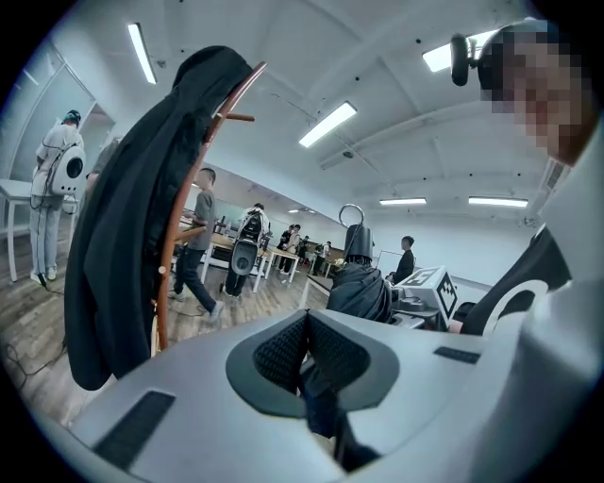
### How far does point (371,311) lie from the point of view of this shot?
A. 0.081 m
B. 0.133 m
B

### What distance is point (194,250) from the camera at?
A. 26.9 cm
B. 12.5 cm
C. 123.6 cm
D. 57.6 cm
C

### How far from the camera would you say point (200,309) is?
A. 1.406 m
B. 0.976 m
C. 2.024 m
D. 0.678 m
A

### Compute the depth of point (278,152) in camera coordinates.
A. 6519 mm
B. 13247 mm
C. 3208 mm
C

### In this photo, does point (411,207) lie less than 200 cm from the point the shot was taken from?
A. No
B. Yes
A

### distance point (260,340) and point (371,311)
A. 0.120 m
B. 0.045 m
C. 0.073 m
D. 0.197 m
A

